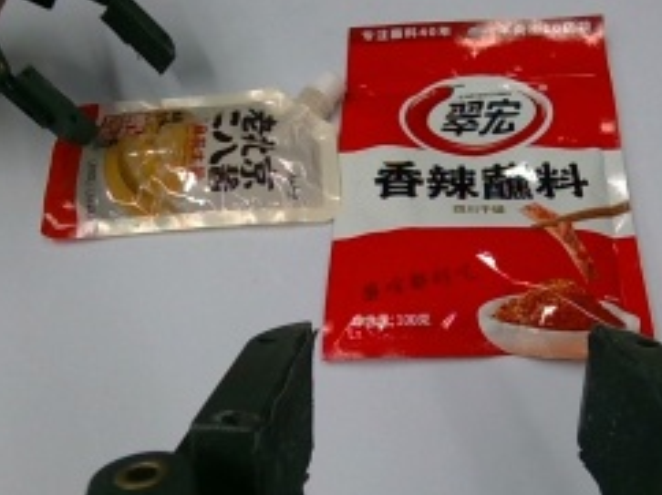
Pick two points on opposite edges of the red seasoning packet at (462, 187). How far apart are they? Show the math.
Actual size ~ 15.1 cm
Opposite edges: (344, 189), (625, 186)
Size in the image = sqrt((625 - 344)**2 + (189 - 186)**2) = 281 px
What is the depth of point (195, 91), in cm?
36.7
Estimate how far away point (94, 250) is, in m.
0.320
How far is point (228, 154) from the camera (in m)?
0.321
